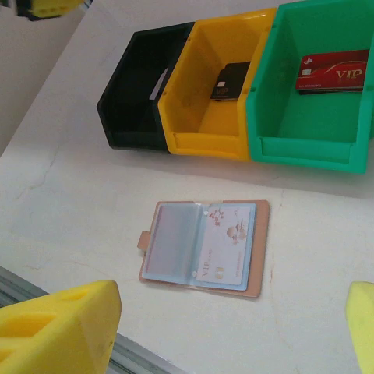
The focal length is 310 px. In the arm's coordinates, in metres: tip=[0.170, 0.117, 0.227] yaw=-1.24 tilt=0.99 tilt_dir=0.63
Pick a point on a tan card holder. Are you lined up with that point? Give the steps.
Tan card holder: pixel (258, 258)
Spot straight below the gripper: (331, 323)
Offset right in the picture: about -0.066 m
Offset up in the picture: about 0.064 m
Picture right, in the arm's axes = (cos(yaw), sin(yaw)) = (cos(-1.24), sin(-1.24)) = (0.325, -0.946)
Picture up, in the arm's axes = (-sin(yaw), cos(yaw)) = (0.946, 0.325)
Move = offset right * picture right + offset up * picture up = -0.066 * (0.325, -0.946) + 0.064 * (0.946, 0.325) = (0.039, 0.083) m
Goal = tip + move = (0.170, 0.117) + (0.039, 0.083) = (0.209, 0.200) m
Length of the move = sqrt(0.039^2 + 0.083^2) = 0.092 m
Lined up (within 0.02 m)? 0.092 >= 0.02, so no
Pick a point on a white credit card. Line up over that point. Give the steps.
White credit card: pixel (229, 244)
Spot straight below the gripper: (331, 323)
Offset right in the picture: about -0.098 m
Offset up in the picture: about 0.081 m
Picture right, in the arm's axes = (cos(yaw), sin(yaw)) = (cos(-1.24), sin(-1.24)) = (0.325, -0.946)
Picture up, in the arm's axes = (-sin(yaw), cos(yaw)) = (0.946, 0.325)
Move = offset right * picture right + offset up * picture up = -0.098 * (0.325, -0.946) + 0.081 * (0.946, 0.325) = (0.045, 0.119) m
Goal = tip + move = (0.170, 0.117) + (0.045, 0.119) = (0.215, 0.236) m
Length of the move = sqrt(0.045^2 + 0.119^2) = 0.127 m
Lined up before moving (within 0.02 m)? 0.127 >= 0.02, so no
